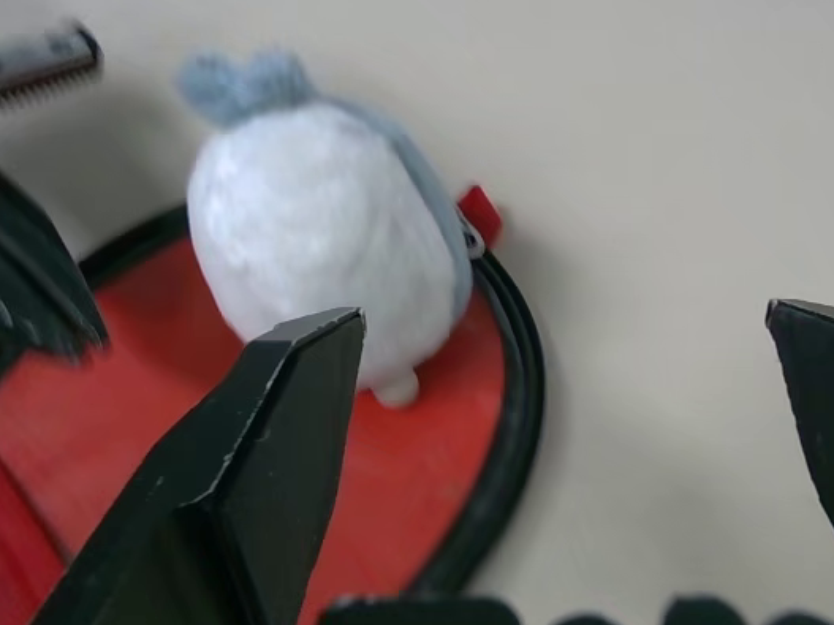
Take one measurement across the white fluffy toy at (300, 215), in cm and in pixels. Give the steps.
Physical span ≈ 8.3 cm
Endpoints: (198, 158), (464, 309)
Span in the image = √((464 − 198)² + (309 − 158)²) = 306 px
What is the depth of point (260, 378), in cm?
7.1
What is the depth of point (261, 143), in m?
0.160
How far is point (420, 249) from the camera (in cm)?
16.6
